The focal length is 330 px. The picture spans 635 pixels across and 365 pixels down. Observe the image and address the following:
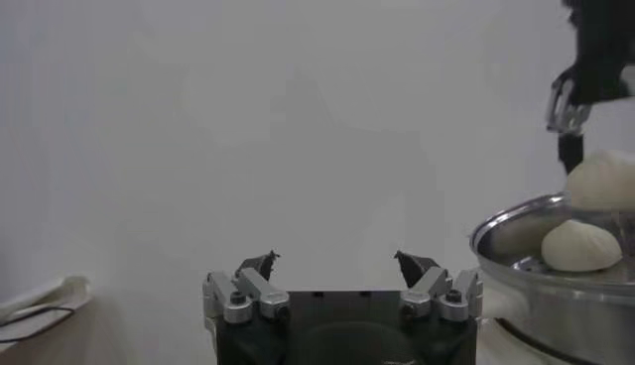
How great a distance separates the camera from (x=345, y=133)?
647 mm

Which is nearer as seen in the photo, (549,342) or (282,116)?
(549,342)

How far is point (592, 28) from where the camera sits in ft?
0.904

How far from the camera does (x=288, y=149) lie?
0.649m

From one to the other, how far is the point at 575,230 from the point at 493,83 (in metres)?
0.356

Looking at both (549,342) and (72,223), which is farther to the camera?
(72,223)

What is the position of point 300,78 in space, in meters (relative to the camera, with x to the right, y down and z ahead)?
(-0.037, -0.204, 0.635)

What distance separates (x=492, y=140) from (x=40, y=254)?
947 millimetres

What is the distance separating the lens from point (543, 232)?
1.392 feet

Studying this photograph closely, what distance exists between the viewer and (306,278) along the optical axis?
682 mm

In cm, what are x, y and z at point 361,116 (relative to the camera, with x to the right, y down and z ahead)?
(8.4, -13.3, 64.4)

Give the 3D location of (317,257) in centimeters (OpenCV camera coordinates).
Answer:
(-0.4, 15.2, 67.6)

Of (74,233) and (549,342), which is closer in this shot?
(549,342)

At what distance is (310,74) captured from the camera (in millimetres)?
634

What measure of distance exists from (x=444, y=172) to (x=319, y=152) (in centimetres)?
25.5

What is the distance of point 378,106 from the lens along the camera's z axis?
2.105ft

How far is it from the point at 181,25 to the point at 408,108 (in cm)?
46.8

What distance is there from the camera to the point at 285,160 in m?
0.652

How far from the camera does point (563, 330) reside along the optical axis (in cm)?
26.0

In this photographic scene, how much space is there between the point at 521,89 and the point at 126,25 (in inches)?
30.64

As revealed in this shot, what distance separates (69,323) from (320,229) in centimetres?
56.6
